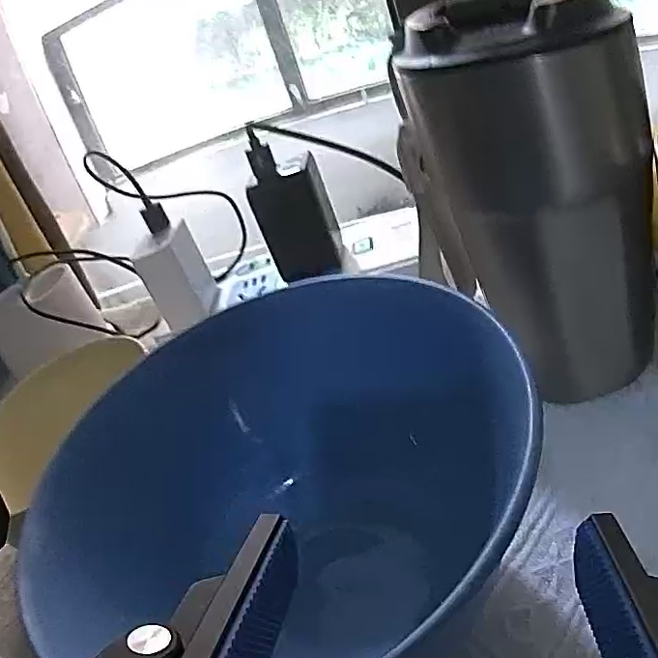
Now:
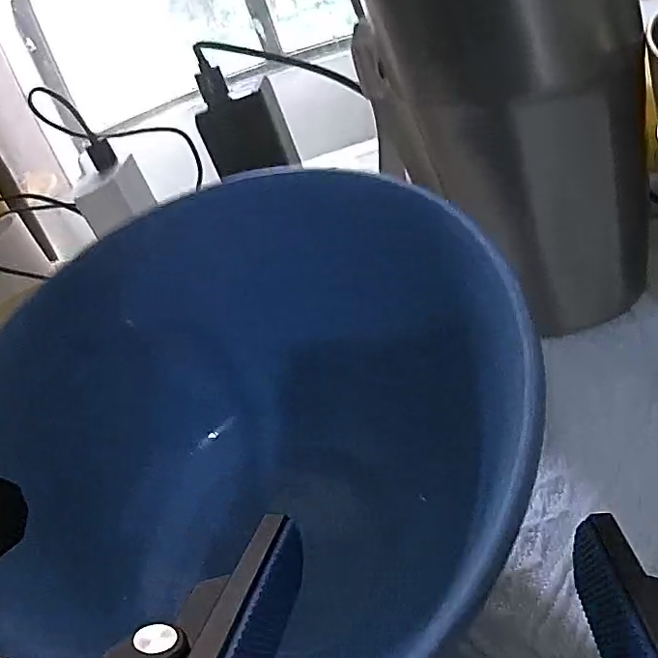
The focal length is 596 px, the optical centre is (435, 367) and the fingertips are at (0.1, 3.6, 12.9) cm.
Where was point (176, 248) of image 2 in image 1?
[235, 335]
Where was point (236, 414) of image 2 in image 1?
[275, 463]
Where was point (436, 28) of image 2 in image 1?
[474, 145]
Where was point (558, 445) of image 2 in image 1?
[572, 500]
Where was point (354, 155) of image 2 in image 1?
[390, 224]
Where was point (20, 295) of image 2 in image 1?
[81, 351]
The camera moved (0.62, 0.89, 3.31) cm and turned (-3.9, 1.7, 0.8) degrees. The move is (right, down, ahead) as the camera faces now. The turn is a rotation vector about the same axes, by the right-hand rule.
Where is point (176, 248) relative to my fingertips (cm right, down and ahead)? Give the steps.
In image 1: (235, 335)
Lens distortion: too large to triangulate
Depth by eye ≈ 17.6 cm
Right of the camera ≈ -8.3 cm
Down from the camera ≈ -3.8 cm
Offset = (right, down, depth) − fingertips = (-8.3, -3.8, 17.6) − (0.1, 3.6, 12.9) = (-8.4, -7.4, 4.7) cm
Between the fingers? no
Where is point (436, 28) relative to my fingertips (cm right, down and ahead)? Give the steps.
In image 1: (474, 145)
Lens distortion: too large to triangulate
Depth by eye ≈ 14.7 cm
Right of the camera ≈ 0.0 cm
Down from the camera ≈ -9.5 cm
Offset = (right, down, depth) − fingertips = (0.0, -9.5, 14.7) − (0.1, 3.6, 12.9) = (-0.1, -13.1, 1.8) cm
Between the fingers? no
